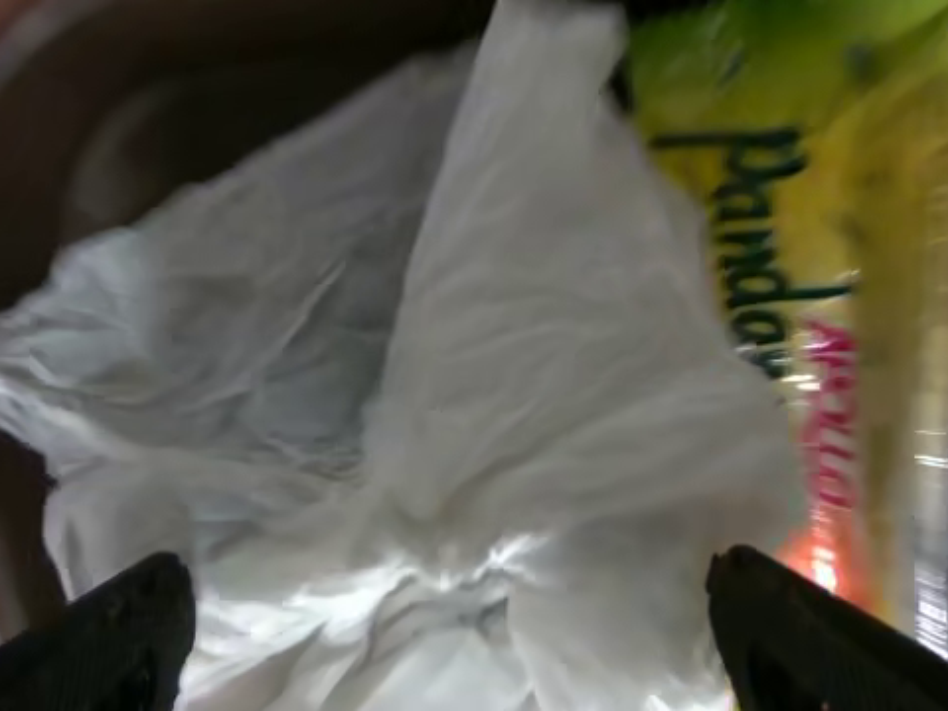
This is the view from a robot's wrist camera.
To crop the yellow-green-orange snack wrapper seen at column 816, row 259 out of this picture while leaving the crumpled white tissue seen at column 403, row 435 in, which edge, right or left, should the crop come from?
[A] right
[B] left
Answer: A
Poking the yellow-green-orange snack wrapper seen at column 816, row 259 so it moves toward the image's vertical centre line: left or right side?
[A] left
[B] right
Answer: B
